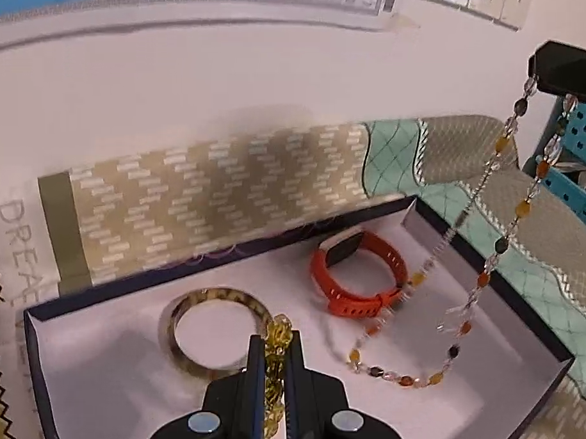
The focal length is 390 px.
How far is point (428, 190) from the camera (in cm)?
36.6
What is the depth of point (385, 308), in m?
0.25
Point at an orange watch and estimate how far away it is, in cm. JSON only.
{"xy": [338, 247], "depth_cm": 26.4}
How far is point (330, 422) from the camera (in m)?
0.08
